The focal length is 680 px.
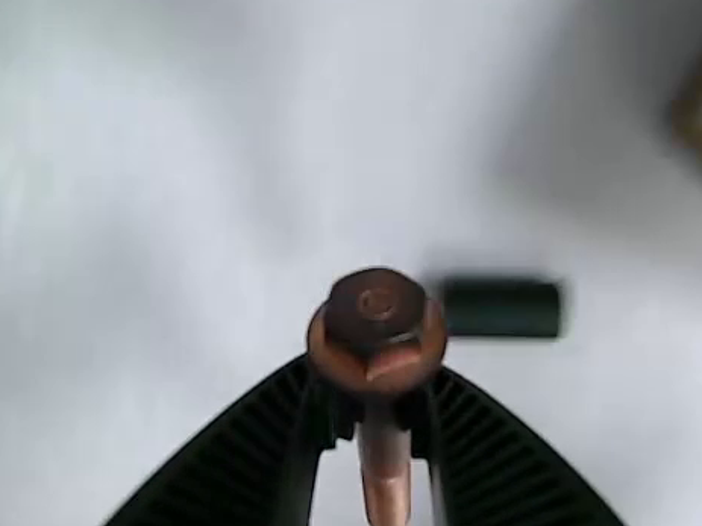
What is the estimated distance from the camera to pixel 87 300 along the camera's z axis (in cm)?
20.7

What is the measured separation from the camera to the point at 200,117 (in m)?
0.186

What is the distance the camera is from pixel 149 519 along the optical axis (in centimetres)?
9.1

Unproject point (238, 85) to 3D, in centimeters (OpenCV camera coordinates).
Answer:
(-2.9, -4.6, 18.2)

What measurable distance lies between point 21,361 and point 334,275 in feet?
0.321

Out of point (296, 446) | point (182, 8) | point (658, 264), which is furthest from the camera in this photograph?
point (658, 264)

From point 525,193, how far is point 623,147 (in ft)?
0.096

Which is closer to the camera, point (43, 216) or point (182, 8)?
point (182, 8)

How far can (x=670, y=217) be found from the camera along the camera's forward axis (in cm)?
19.1

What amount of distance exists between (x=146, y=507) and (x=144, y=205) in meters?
0.118

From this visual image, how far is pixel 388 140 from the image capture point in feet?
0.610

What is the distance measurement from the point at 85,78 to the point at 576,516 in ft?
0.522

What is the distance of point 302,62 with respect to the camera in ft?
0.588

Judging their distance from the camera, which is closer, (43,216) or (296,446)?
(296,446)

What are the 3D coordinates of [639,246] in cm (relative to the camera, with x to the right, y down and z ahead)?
(8.4, -0.5, 19.4)

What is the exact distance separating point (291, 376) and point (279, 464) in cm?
2.3

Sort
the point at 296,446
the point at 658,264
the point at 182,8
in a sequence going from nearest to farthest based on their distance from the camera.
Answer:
the point at 296,446
the point at 182,8
the point at 658,264

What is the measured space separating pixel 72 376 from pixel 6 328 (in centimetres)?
2.3

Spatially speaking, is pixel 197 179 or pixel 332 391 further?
pixel 197 179

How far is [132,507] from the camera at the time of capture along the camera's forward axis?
9.2 centimetres

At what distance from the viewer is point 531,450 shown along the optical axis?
10.1 centimetres

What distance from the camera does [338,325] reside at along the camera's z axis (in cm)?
11.3

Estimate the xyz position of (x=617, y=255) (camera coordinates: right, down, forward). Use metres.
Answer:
(0.078, -0.002, 0.196)
